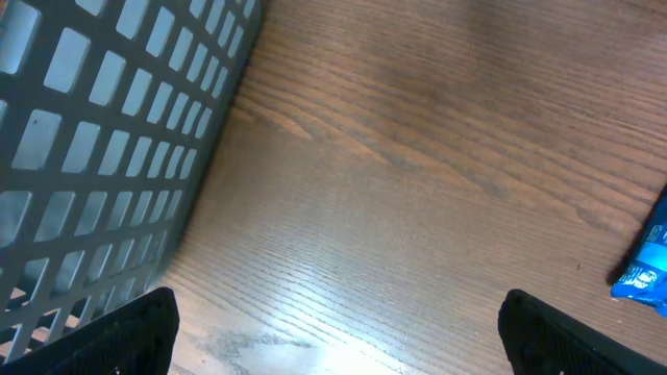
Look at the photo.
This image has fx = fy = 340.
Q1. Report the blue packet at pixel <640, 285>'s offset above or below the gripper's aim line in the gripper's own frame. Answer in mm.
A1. down 114

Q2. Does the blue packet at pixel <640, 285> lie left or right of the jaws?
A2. right

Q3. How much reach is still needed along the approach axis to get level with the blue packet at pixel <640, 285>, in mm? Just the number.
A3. 135

